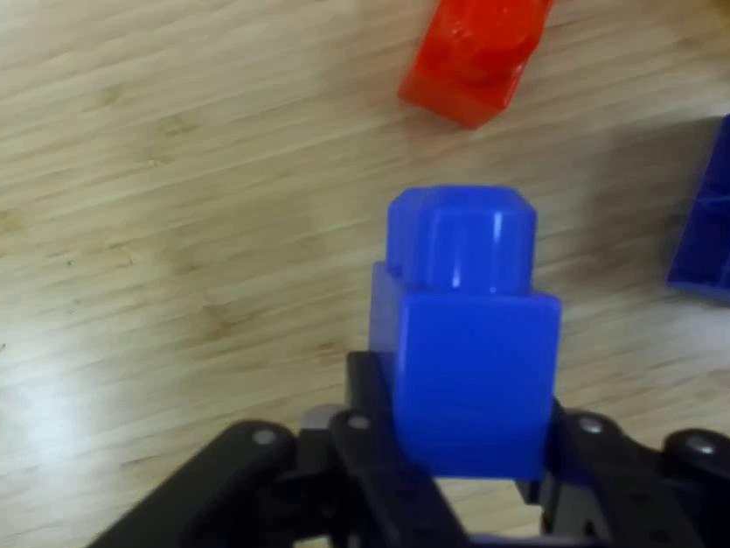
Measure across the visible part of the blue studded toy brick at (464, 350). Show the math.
Real size ≈ 6.2 cm
Edge pixels: (458, 477), (472, 187)
Size in the image = √((472 - 458)² + (477 - 187)²) = 290 px
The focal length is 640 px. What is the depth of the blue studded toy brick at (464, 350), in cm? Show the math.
Depth = focal length · real size / size in the image = 640 · 6.2 / 290 = 13.7 cm
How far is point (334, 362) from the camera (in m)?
0.24
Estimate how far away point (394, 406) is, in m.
0.13
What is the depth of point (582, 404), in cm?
24.0
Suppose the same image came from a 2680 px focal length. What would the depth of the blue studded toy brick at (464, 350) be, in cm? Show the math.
Depth = focal length · real size / size in the image = 2680 · 6.2 / 290 = 57.3 cm
